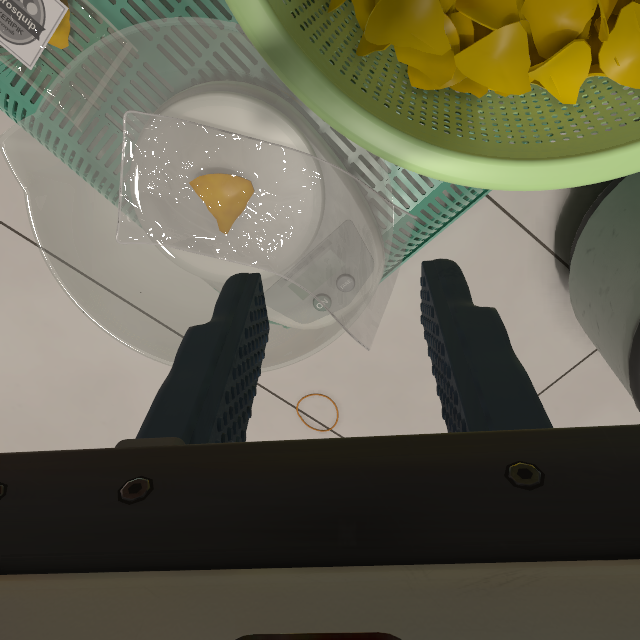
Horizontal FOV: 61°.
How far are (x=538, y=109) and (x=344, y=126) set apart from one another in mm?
113

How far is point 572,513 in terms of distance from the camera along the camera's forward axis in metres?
0.063

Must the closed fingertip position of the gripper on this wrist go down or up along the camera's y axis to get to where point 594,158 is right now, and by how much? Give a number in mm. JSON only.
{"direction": "up", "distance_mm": 71}

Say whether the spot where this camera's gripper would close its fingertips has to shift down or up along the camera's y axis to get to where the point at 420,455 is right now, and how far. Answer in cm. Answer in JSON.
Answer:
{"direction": "down", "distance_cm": 2.5}

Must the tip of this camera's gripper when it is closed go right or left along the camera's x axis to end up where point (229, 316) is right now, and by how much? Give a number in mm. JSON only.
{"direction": "left", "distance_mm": 30}

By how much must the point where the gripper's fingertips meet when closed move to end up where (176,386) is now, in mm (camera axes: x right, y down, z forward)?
(-37, 21, -50)

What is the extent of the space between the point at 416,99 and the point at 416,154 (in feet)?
0.136

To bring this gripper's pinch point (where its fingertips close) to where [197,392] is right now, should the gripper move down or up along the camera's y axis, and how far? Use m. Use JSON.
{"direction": "down", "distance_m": 0.022}

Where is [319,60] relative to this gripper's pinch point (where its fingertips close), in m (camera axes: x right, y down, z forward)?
(-0.007, -0.115, 0.094)

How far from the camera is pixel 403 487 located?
69 mm

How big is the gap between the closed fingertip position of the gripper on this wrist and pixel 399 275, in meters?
0.368

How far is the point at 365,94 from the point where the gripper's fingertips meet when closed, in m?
0.149

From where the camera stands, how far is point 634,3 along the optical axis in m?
0.251

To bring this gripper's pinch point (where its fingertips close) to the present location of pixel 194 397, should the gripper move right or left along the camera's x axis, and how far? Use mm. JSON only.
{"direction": "left", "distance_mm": 32}

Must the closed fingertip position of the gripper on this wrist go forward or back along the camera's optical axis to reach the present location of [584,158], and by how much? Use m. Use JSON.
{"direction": "forward", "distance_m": 0.103}

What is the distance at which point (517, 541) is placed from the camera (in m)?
0.061

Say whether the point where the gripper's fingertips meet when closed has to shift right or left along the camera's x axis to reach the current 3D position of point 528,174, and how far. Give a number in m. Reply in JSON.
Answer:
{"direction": "right", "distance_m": 0.096}

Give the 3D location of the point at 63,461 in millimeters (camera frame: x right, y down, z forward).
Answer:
(-37, 20, 79)

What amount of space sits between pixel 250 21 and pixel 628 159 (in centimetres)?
19.0

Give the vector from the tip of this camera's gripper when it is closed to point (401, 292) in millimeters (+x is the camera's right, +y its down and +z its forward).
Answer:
(73, -20, 369)
